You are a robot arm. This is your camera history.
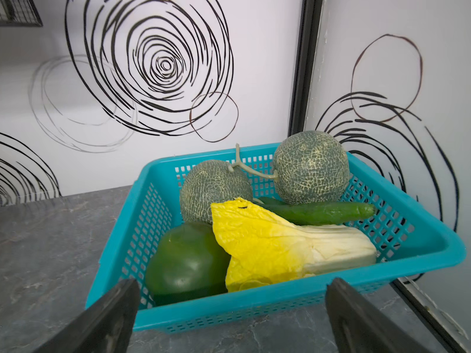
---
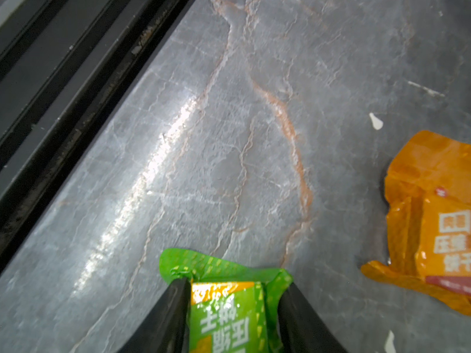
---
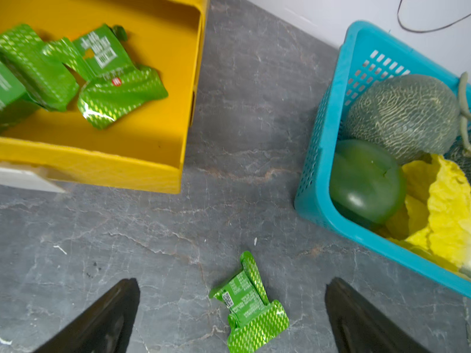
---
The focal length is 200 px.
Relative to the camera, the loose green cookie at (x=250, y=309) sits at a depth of 21 centimetres.
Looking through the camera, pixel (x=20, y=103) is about 14 centimetres away.
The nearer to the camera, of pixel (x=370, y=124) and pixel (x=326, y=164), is pixel (x=326, y=164).
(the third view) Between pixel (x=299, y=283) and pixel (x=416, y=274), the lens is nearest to pixel (x=299, y=283).
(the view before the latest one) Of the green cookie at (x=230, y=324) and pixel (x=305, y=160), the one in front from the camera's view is the green cookie at (x=230, y=324).
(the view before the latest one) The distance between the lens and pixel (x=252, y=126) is 12 centimetres.
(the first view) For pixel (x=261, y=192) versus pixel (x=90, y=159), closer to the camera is pixel (x=261, y=192).
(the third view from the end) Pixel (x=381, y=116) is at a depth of 31 centimetres.
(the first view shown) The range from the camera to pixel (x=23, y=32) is 35 centimetres.
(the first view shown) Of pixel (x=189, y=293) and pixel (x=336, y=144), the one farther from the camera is pixel (x=336, y=144).
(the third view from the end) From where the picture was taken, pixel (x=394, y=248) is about 25 centimetres away.
